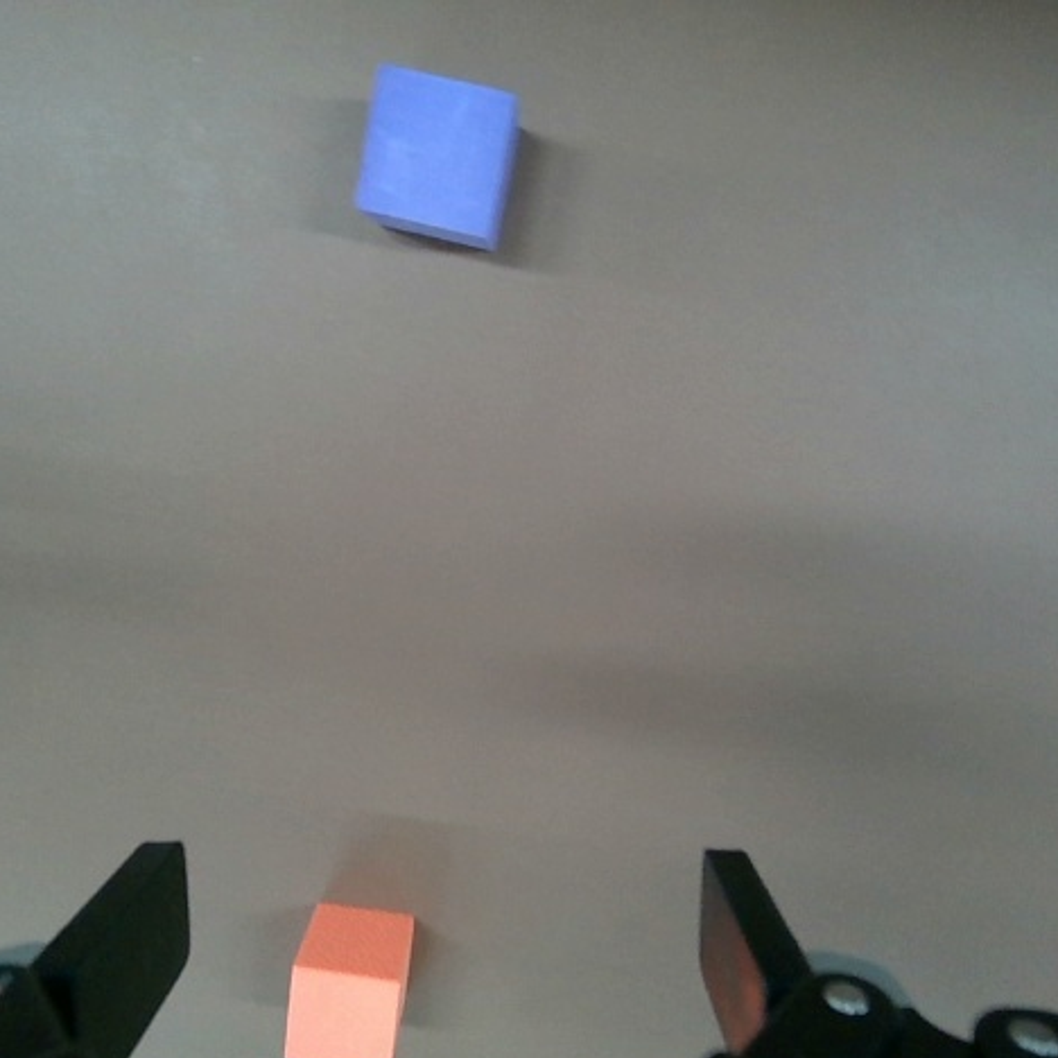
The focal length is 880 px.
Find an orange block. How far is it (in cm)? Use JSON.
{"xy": [349, 984], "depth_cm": 47.9}
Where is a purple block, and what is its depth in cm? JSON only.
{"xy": [439, 154], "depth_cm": 37.3}
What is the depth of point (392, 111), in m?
0.369
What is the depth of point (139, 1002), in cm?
13.1
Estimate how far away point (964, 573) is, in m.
0.471
